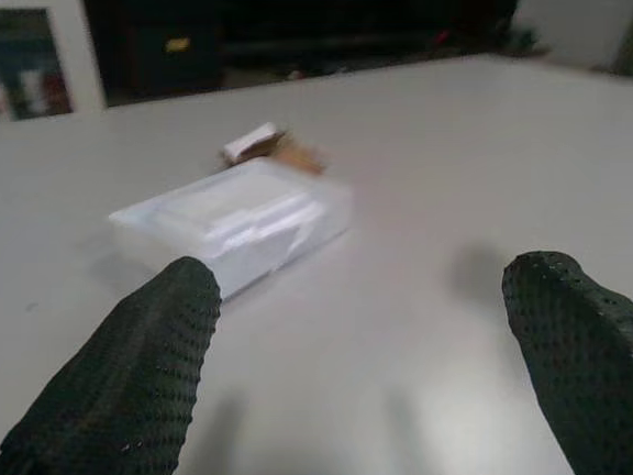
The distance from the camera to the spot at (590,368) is 7 cm.
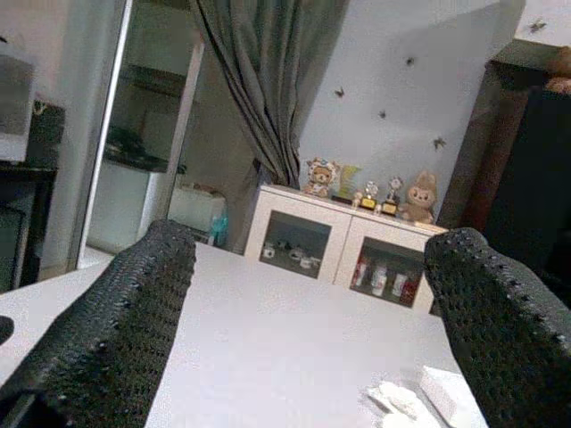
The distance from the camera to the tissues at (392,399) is 49 cm.
